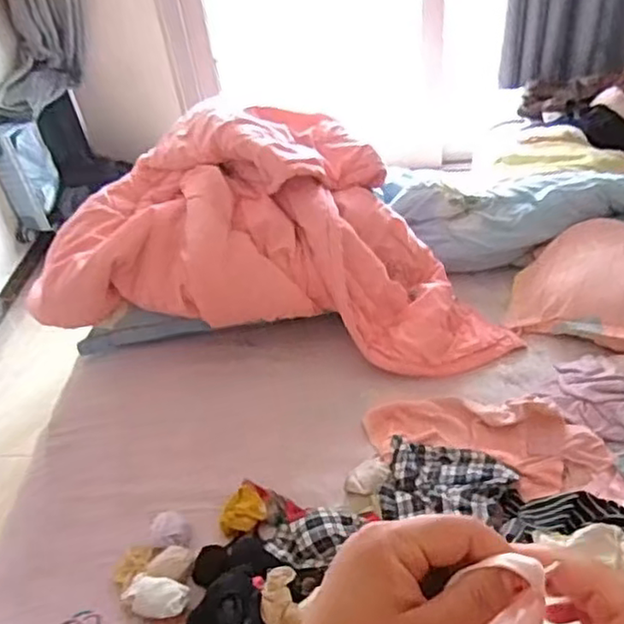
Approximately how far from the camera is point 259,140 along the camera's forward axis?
55.32 inches

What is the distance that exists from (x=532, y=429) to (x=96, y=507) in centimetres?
81.2

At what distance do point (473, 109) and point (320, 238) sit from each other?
5.104 ft

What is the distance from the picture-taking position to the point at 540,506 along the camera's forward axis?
999mm

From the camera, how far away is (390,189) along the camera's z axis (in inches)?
67.01

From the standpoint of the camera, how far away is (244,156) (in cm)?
143.7

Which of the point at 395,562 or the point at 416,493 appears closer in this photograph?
the point at 395,562

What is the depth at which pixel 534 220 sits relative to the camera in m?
1.554

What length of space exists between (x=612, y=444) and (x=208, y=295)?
32.67 inches

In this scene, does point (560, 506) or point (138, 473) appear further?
point (138, 473)

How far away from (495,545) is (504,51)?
2.680 meters

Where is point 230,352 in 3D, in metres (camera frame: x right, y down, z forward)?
(-0.180, 0.093, 1.498)

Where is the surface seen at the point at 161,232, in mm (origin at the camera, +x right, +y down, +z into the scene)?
(-301, -156, 1391)

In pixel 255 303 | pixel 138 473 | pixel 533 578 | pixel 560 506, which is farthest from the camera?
pixel 255 303

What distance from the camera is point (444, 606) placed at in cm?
26.8

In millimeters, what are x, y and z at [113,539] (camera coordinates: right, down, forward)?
(-351, 404, 1168)

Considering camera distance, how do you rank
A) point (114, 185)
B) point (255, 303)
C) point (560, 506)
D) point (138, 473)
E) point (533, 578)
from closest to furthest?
point (533, 578) < point (560, 506) < point (138, 473) < point (255, 303) < point (114, 185)

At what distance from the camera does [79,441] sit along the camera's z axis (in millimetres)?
1321

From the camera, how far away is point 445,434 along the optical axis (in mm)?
1221

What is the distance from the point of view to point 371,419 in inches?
50.04

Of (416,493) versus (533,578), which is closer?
(533,578)

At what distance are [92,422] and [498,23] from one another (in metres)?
2.115

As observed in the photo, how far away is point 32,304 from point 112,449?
0.364 metres
